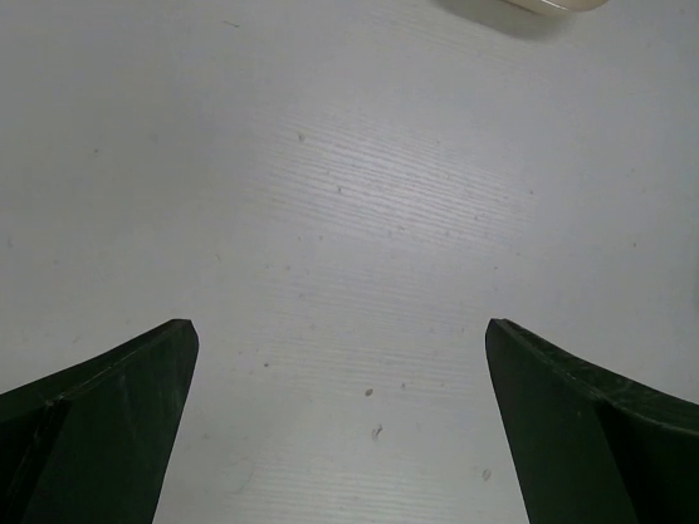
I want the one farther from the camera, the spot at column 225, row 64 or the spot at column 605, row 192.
spot at column 605, row 192
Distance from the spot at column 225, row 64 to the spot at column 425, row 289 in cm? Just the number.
19.3
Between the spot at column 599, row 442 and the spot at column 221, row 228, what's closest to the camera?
spot at column 599, row 442
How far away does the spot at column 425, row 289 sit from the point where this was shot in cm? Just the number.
33.5
